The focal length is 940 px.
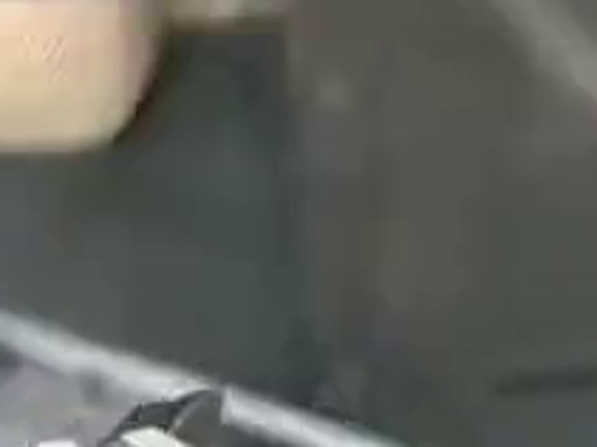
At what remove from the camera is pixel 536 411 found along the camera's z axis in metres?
0.67

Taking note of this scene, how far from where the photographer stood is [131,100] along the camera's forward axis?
1.10 meters

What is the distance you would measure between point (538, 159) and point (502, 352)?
157 mm

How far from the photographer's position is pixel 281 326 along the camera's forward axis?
85.4 cm

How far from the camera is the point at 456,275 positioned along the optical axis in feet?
1.91

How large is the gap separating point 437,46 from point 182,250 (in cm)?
50.6

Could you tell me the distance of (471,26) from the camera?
0.47 m

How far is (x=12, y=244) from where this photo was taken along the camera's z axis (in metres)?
0.97

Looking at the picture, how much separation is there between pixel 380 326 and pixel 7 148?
0.62 metres

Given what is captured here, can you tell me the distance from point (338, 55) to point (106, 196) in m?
0.56

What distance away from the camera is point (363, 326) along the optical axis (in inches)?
23.93

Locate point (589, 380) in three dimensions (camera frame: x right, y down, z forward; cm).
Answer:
(20.8, 11.2, 65.2)

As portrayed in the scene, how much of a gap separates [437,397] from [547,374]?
79 mm

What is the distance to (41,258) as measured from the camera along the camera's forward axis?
37.37 inches

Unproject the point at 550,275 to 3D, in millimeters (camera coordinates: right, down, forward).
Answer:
(162, 33, 588)

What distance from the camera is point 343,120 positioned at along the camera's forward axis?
51.7 cm

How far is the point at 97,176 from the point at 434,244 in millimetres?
564

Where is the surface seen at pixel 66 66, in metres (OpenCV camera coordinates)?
(-0.238, -0.165, 0.996)
